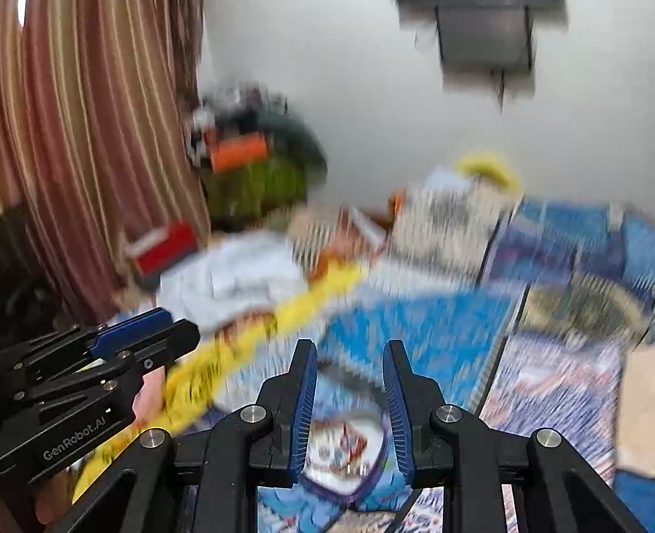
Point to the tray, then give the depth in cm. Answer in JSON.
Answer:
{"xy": [371, 478], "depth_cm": 24.2}

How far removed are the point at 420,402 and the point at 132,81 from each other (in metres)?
2.043

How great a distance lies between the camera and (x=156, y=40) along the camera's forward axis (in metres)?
1.439

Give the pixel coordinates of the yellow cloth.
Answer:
(247, 350)

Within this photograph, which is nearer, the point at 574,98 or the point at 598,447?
the point at 598,447

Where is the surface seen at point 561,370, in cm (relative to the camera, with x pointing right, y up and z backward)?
(26.5, -11.9, -29.5)

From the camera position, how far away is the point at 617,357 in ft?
0.853

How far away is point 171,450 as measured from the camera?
6.7cm

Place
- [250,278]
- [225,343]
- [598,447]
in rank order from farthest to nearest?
1. [250,278]
2. [225,343]
3. [598,447]

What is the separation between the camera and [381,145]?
1593 mm

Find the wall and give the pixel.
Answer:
(650, 102)

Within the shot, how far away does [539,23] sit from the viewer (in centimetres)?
86.9

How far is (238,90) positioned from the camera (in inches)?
61.65

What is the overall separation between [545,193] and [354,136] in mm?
996

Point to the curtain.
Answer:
[59, 102]

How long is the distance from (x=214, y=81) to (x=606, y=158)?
234.2 cm

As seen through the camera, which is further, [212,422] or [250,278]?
[250,278]

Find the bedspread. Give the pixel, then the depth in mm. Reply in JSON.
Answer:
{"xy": [425, 322], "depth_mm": 435}

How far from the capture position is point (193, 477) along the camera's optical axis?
65mm

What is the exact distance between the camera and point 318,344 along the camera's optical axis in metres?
0.439

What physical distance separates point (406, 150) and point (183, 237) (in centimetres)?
110.3

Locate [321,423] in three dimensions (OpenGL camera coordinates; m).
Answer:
(-0.008, -0.156, -0.304)
